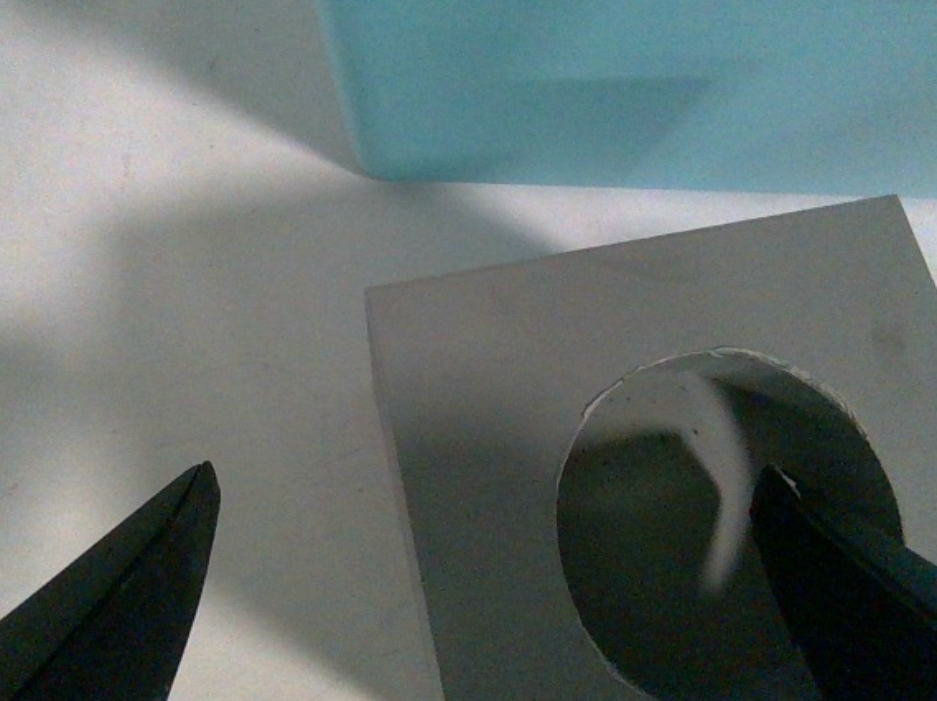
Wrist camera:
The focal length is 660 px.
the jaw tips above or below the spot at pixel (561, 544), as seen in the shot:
above
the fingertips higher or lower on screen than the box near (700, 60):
lower
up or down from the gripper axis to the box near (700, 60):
up
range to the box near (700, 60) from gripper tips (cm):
8.9
